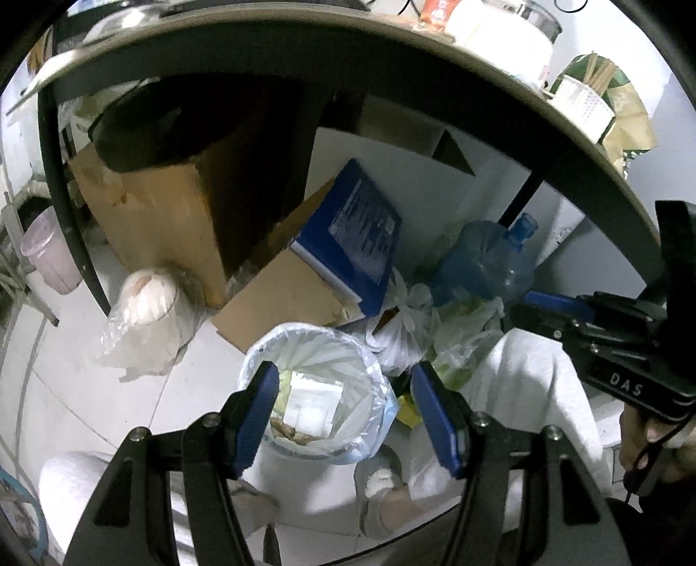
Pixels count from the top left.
Of the two, the blue box @ (357, 235) and the spot at (398, 126), which one is farther back? Return JSON. Answer: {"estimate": "spot at (398, 126)"}
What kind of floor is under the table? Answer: Pale tiled floor
distance the blue box @ (357, 235) and the spot at (342, 77)
I need it in cm. Return JSON. Answer: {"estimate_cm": 29.9}
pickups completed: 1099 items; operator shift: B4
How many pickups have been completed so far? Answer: 1099 items
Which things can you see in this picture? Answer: There are cardboard boxes, a lined trash bin, plastic bags, a large clear blue bottle, a pink bin, a table and a person's legs and feet.
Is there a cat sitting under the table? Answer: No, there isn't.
Find the distance between the spot at (441, 136) and the camera. I need it in cm. Return JSON. Answer: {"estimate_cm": 70.0}
Order the small bin @ (370, 361) and the spot at (523, 375) by distance to the camera: which is closest? Return JSON. Answer: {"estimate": "spot at (523, 375)"}
